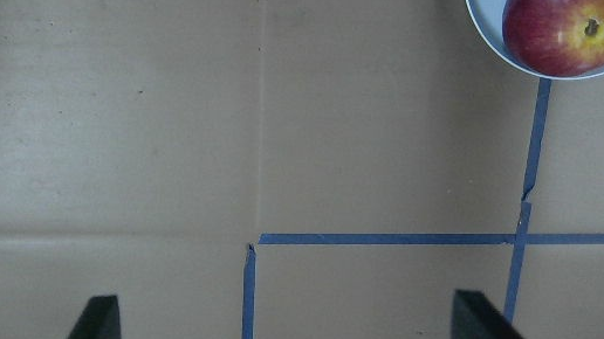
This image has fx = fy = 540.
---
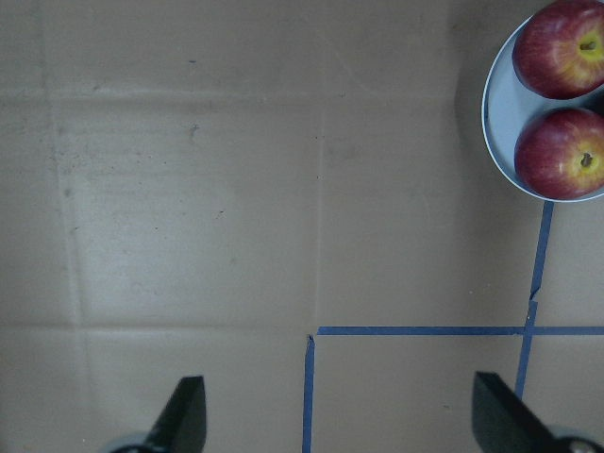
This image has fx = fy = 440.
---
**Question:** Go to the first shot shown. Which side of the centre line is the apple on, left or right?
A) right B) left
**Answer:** A) right

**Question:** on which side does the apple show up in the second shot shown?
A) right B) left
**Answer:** A) right

